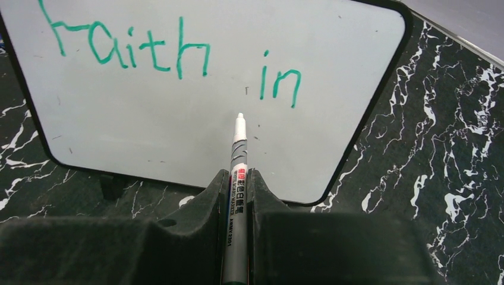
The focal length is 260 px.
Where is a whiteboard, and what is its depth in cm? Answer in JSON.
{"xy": [145, 70], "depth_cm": 20.2}
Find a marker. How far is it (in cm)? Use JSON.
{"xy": [235, 272], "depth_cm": 9.7}
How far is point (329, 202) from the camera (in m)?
0.328
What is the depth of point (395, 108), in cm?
39.1
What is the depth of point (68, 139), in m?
0.242
